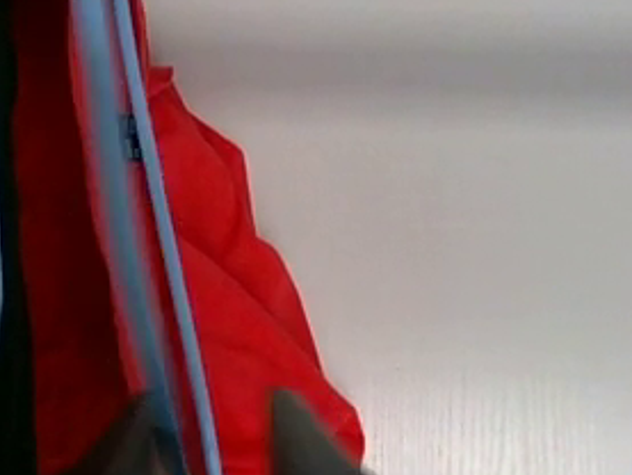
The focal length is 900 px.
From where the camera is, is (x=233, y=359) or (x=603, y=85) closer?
(x=233, y=359)

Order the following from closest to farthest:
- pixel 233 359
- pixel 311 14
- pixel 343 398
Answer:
pixel 233 359 → pixel 343 398 → pixel 311 14

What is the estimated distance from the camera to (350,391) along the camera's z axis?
495 mm

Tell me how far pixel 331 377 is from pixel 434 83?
0.584 feet

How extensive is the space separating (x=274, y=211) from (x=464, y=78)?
0.437 ft

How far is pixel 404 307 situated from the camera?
0.51 metres

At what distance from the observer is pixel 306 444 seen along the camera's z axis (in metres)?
0.11

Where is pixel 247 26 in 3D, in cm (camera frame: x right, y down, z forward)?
(-4.0, -12.1, 52.3)

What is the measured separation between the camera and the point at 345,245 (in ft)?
1.67

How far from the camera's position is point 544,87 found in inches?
21.02

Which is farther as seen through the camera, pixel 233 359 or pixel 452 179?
pixel 452 179

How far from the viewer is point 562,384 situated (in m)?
0.51

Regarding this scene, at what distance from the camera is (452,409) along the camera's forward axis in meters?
0.50

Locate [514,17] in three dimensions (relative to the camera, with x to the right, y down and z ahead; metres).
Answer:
(0.113, -0.126, 0.539)

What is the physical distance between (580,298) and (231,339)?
20.1 centimetres

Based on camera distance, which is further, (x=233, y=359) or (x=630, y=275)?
(x=630, y=275)

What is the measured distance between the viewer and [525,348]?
0.51 metres

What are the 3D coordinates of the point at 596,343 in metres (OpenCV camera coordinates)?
(0.155, 0.060, 0.512)

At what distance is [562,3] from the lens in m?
0.54

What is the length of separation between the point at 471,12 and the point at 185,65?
0.549ft

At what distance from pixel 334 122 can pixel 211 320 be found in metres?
0.14

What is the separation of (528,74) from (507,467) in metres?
0.22

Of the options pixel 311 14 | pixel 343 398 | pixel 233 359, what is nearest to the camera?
pixel 233 359
